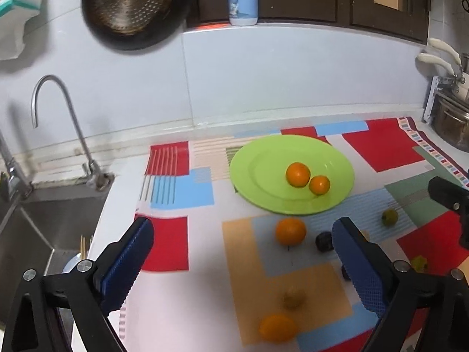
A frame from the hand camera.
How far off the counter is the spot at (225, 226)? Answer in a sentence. Its height is 0.000 meters.
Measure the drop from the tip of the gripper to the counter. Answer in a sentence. The drop is 0.155 meters.
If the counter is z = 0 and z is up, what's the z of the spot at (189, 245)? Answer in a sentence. Its height is 0.000 meters.
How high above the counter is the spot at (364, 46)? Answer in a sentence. Its height is 0.210 meters.
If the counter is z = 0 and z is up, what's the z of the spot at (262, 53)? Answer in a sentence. It's 0.186 meters up.
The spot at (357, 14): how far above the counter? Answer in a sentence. It's 0.292 meters up.
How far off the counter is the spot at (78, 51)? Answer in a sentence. Its height is 0.258 meters.
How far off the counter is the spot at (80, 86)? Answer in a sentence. It's 0.182 meters up.
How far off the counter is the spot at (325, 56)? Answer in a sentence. Its height is 0.180 meters.
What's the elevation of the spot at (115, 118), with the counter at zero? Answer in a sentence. Its height is 0.090 meters.
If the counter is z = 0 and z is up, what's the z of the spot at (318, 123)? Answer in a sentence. Its height is 0.023 meters.
